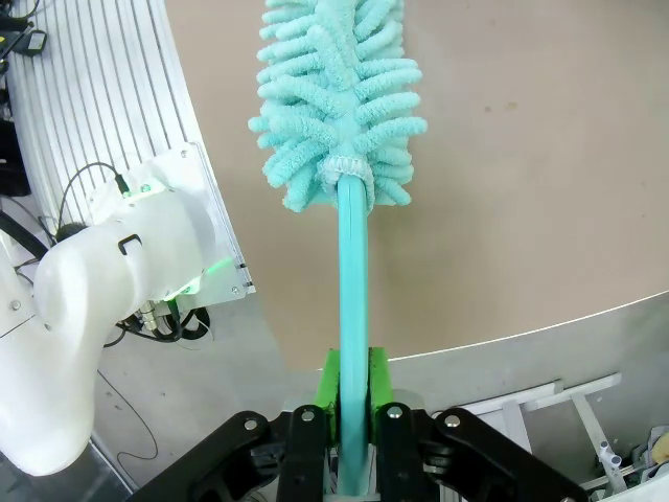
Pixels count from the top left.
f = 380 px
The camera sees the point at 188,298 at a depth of 0.544 m.
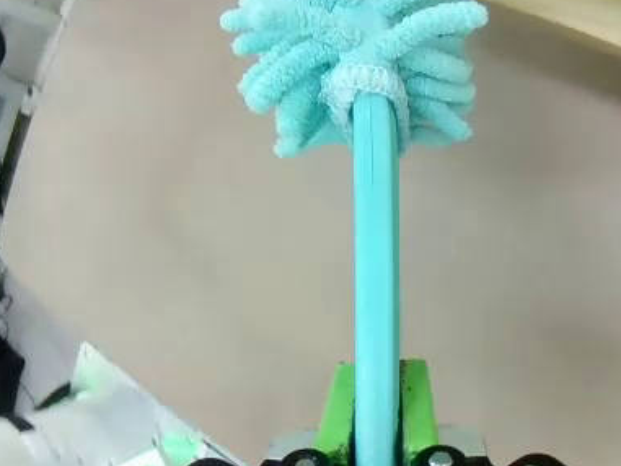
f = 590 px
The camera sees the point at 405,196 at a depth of 0.456 m.
